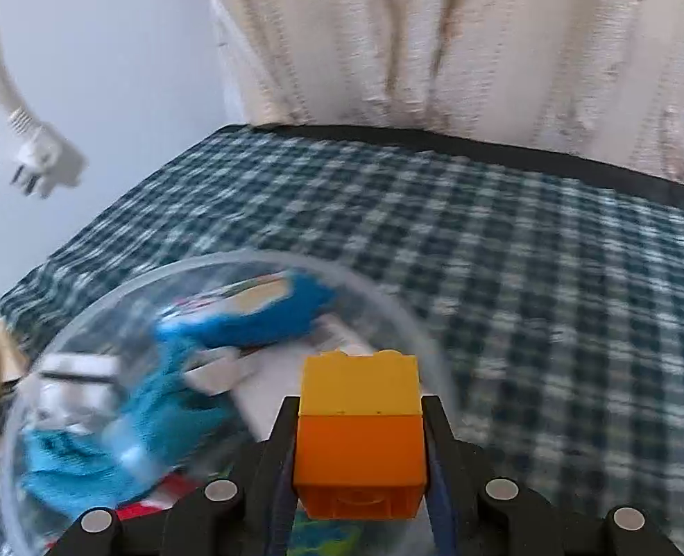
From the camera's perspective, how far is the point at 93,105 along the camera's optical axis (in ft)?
1.183

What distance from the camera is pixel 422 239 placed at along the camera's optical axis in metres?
0.309

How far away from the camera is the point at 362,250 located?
0.998 feet

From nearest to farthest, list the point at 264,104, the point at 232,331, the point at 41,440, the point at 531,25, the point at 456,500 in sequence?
the point at 456,500 < the point at 41,440 < the point at 232,331 < the point at 531,25 < the point at 264,104

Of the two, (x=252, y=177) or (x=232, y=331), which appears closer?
(x=232, y=331)

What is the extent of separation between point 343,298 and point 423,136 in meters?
0.302

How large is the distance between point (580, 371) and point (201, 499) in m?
0.208

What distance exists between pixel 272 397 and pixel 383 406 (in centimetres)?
8.9

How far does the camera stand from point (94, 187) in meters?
0.390

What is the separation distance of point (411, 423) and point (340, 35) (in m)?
0.410

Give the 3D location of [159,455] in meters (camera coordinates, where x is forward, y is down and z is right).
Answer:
(0.153, 0.071, -0.076)

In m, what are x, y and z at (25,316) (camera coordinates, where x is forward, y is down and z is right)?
(0.272, 0.027, -0.254)

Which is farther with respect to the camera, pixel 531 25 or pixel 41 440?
pixel 531 25

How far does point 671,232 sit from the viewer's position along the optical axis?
0.299 meters

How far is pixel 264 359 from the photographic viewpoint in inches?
7.76

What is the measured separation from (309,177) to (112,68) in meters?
0.251

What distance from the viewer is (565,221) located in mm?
317

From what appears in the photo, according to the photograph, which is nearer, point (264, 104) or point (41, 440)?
point (41, 440)

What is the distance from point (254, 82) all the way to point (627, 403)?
49.4 centimetres

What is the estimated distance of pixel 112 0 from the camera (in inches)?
13.05

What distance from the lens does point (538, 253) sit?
11.29 inches

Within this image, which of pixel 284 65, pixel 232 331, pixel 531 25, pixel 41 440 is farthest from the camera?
pixel 284 65

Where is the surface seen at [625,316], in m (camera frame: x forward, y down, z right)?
(0.232, 0.023, 0.183)
